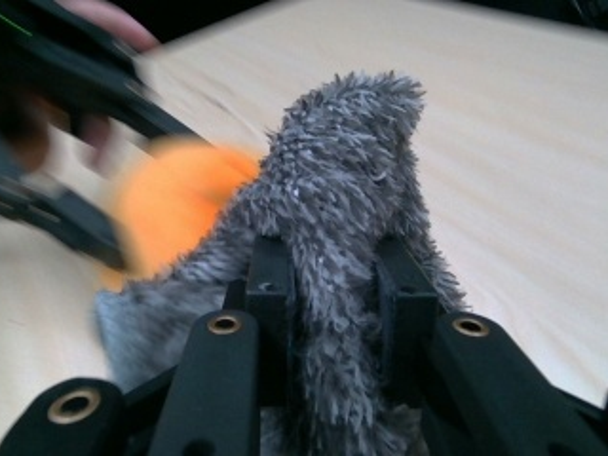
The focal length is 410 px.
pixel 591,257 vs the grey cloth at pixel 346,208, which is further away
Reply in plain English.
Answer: Pixel 591,257 is deeper.
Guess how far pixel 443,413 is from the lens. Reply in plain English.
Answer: Somewhere near 6.6 centimetres.
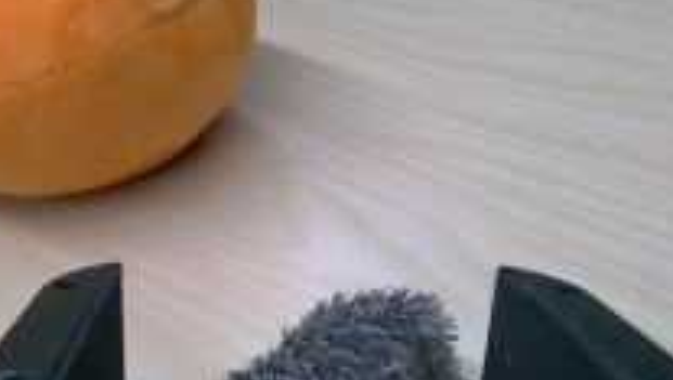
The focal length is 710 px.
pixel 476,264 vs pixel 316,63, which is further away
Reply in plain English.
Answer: Pixel 316,63 is deeper.
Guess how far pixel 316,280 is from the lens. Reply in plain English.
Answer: Somewhere near 20.9 centimetres.
